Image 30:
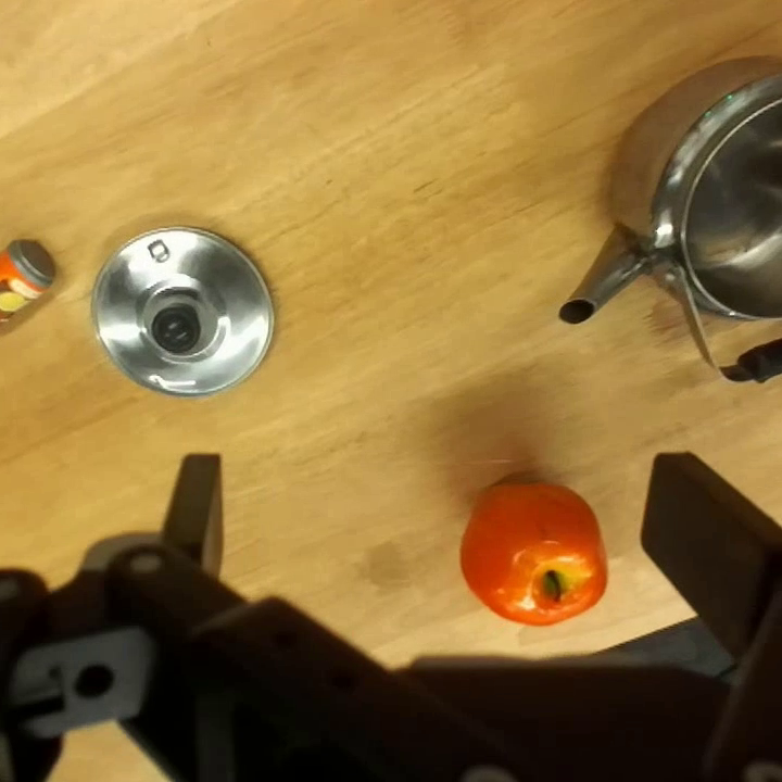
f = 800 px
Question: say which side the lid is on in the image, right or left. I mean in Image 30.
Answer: left

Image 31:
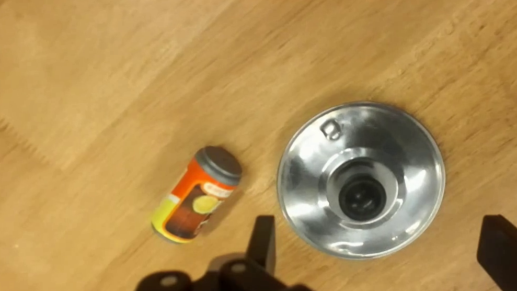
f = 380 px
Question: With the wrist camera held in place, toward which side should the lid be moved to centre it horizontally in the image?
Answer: left

